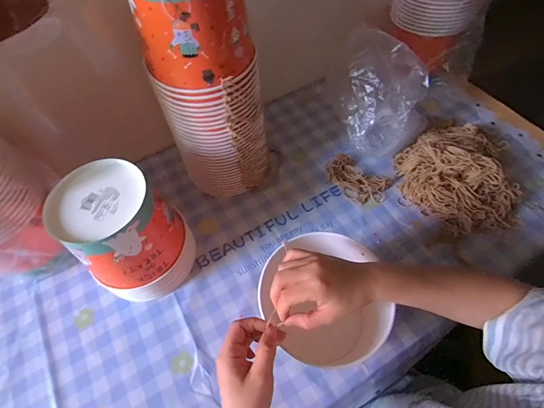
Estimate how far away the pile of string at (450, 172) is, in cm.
59.3
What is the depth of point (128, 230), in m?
0.426
